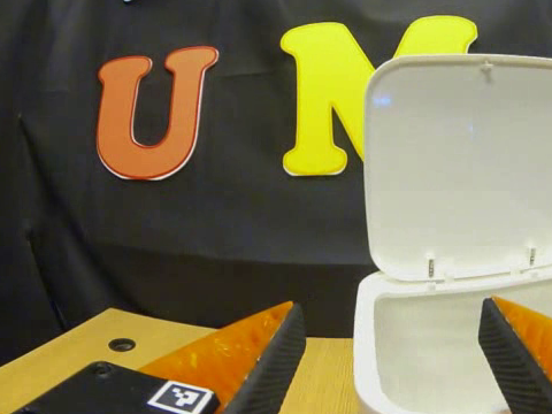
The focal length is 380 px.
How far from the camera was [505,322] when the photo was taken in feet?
0.362

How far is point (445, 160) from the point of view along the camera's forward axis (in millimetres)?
240

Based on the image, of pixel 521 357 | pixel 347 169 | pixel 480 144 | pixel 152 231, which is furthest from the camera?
pixel 152 231

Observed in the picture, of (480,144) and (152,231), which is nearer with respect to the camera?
(480,144)

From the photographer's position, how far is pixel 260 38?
615mm

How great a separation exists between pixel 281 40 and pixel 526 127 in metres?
0.504

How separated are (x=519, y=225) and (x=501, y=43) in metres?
0.444

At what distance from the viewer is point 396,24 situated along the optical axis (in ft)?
1.762

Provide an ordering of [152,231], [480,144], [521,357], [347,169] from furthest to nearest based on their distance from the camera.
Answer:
[152,231] > [347,169] > [480,144] > [521,357]

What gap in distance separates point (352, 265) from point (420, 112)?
1.214 ft

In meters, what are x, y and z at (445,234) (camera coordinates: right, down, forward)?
(0.125, 0.026, 0.255)

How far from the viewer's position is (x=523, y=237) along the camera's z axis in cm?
24.5

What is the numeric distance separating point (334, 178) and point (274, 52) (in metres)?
0.282

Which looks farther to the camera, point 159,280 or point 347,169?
point 159,280

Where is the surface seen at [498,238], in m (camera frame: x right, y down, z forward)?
(0.170, 0.033, 0.249)

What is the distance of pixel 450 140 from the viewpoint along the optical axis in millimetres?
235

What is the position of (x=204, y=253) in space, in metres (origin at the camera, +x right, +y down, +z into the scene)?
(-0.130, 0.093, 0.640)

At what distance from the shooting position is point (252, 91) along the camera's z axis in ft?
2.046

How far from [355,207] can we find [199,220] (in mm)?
274

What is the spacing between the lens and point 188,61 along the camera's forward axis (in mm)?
651

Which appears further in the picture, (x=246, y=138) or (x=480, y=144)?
(x=246, y=138)

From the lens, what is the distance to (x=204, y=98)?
0.646 meters

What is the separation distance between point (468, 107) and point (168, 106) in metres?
0.578
